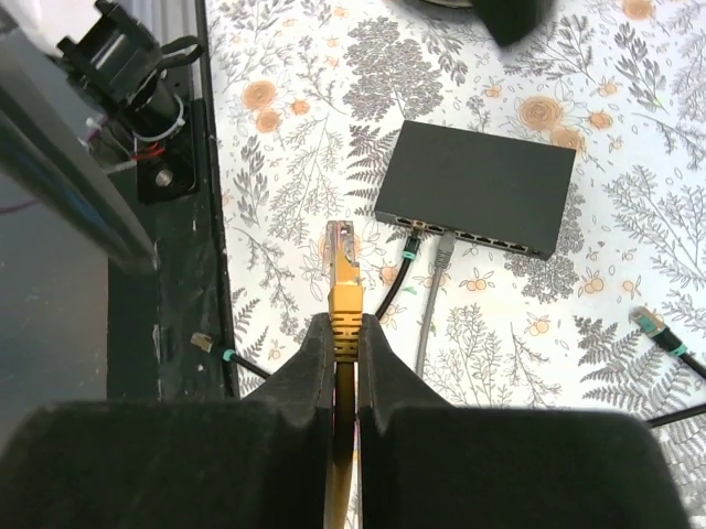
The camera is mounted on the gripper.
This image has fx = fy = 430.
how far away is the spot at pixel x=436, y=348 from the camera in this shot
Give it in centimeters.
37.1 cm
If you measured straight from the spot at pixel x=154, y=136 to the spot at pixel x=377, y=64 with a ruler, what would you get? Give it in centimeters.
25.8 cm
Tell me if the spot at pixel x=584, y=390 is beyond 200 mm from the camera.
yes
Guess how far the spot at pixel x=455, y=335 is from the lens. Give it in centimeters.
37.2 cm
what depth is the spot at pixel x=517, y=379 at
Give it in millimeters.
352 mm
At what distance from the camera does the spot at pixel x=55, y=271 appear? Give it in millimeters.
467 mm
